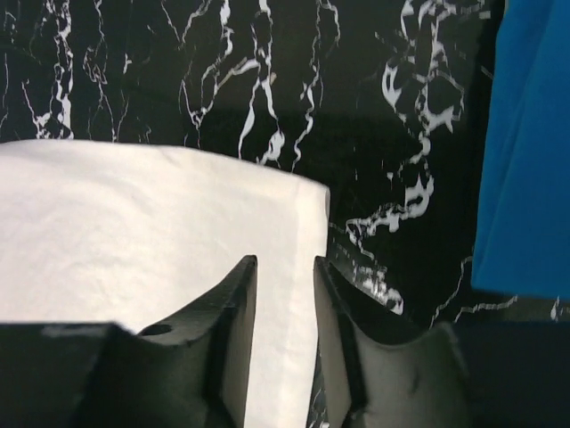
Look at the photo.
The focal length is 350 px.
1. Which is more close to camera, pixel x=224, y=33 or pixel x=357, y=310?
pixel x=357, y=310
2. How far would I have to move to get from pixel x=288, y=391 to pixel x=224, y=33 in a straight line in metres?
0.28m
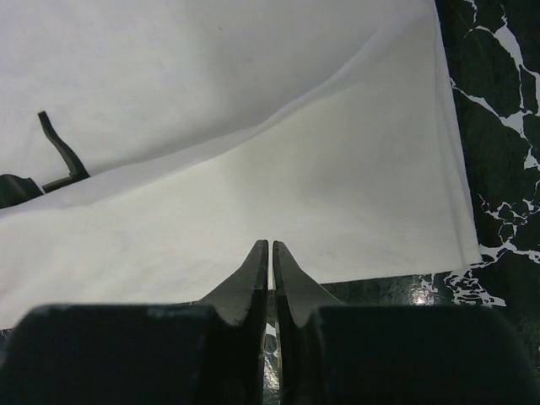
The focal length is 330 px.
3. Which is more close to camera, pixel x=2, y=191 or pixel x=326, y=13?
pixel x=326, y=13
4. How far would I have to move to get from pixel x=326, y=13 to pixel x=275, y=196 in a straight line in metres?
0.09m
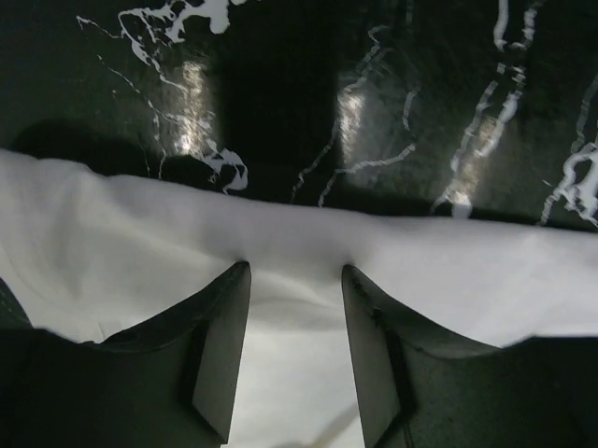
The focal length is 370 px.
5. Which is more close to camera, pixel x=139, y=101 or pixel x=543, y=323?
pixel x=139, y=101
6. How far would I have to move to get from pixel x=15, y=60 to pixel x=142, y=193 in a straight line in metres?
0.06m
